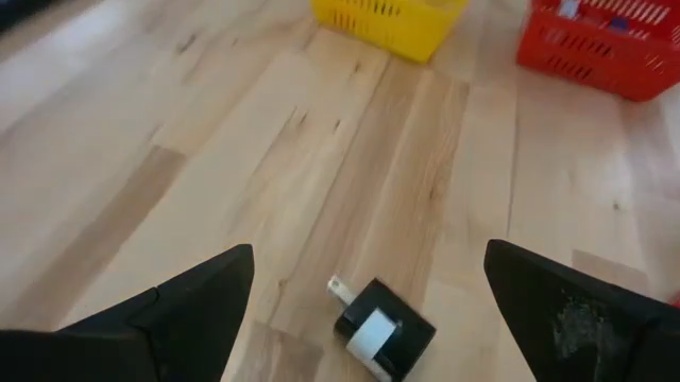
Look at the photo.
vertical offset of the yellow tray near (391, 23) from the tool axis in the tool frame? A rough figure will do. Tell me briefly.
You need 4 inches up.
